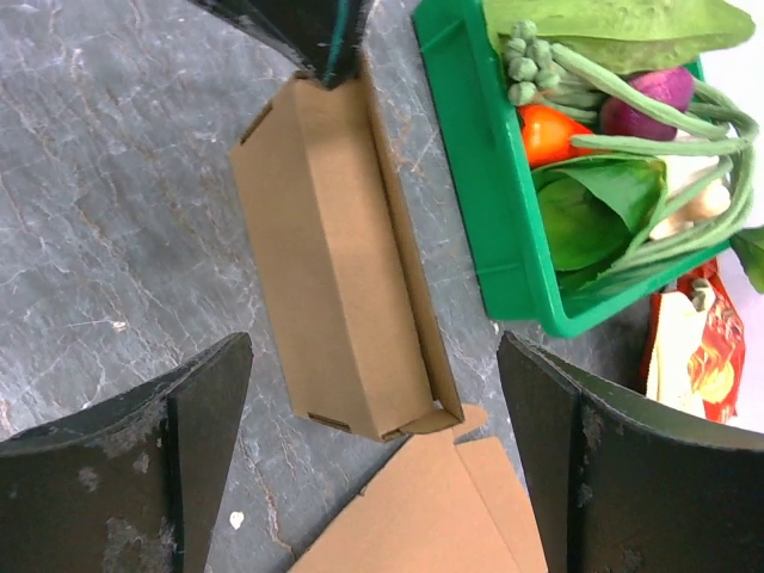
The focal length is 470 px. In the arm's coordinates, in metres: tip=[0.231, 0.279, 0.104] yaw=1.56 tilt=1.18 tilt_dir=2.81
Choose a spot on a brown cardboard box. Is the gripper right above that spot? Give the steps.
Brown cardboard box: pixel (362, 352)
Where the gripper would land: (344, 347)
Gap right in the picture ≈ 0.006 m
Gap up in the picture ≈ -0.002 m
Picture right, in the arm's axes = (cos(yaw), sin(yaw)) = (cos(1.56), sin(1.56)) = (0.011, 1.000)
Picture up, in the arm's axes = (-sin(yaw), cos(yaw)) = (-1.000, 0.011)
Move = gap right × picture right + gap up × picture up = 0.006 × (0.011, 1.000) + (-0.002) × (-1.000, 0.011) = (0.002, 0.006) m
New position = tip + move = (0.231, 0.279) + (0.002, 0.006) = (0.233, 0.285) m
Distance to move = √(0.002² + 0.006²) = 0.006 m
Lined up (within 0.02 m)? 0.006 < 0.02, so yes
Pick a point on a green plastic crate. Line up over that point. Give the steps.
Green plastic crate: pixel (475, 114)
Where the gripper would land: (344, 347)
Gap right in the picture ≈ 0.115 m
Gap up in the picture ≈ 0.146 m
Picture right, in the arm's axes = (cos(yaw), sin(yaw)) = (cos(1.56), sin(1.56)) = (0.011, 1.000)
Picture up, in the arm's axes = (-sin(yaw), cos(yaw)) = (-1.000, 0.011)
Move = gap right × picture right + gap up × picture up = 0.115 × (0.011, 1.000) + 0.146 × (-1.000, 0.011) = (-0.145, 0.117) m
New position = tip + move = (0.231, 0.279) + (-0.145, 0.117) = (0.086, 0.396) m
Distance to move = √((-0.145)² + 0.117²) = 0.186 m
Lined up before the move (within 0.02 m)? 0.186 ≥ 0.02, so no
